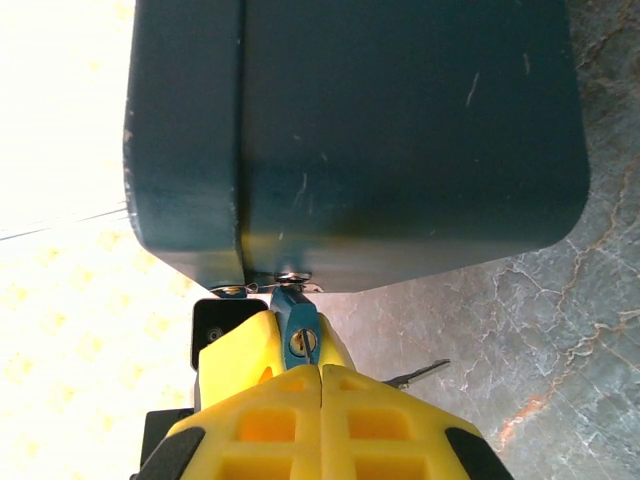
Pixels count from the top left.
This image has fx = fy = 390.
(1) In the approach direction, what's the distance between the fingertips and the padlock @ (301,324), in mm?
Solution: The padlock @ (301,324): 24 millimetres.
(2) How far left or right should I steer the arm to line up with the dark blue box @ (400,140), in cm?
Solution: About 1.2 centimetres right, I think.
